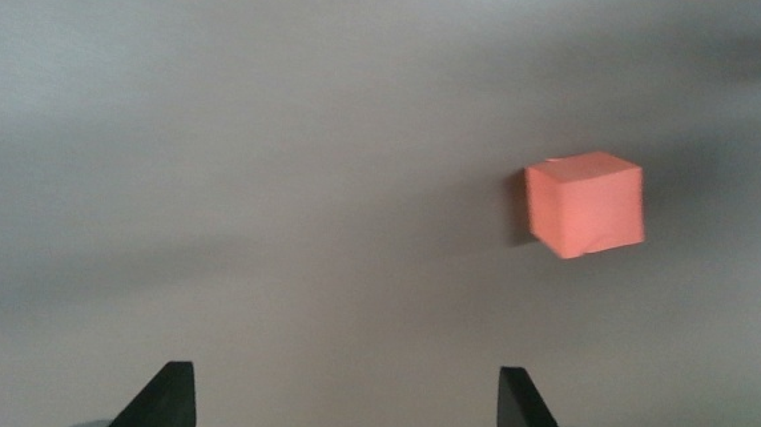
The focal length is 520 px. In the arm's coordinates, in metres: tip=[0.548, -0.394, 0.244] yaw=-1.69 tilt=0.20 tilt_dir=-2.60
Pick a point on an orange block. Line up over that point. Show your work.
Orange block: at (586, 208)
Going straight down, the gripper lands at: (326, 203)
Offset right in the picture ≈ 0.183 m
Offset up in the picture ≈ 0.004 m
Picture right, in the arm's axes = (cos(yaw), sin(yaw)) = (cos(-1.69), sin(-1.69)) = (-0.119, -0.993)
Picture up, in the arm's axes = (-sin(yaw), cos(yaw)) = (0.993, -0.119)
Move = offset right × picture right + offset up × picture up = 0.183 × (-0.119, -0.993) + 0.004 × (0.993, -0.119) = (-0.018, -0.182) m
Target = tip + move = (0.548, -0.394) + (-0.018, -0.182) = (0.530, -0.576) m
Distance to move = √((-0.018)² + (-0.182)²) = 0.183 m
Lined up before the move (within 0.02 m)? 0.183 ≥ 0.02, so no
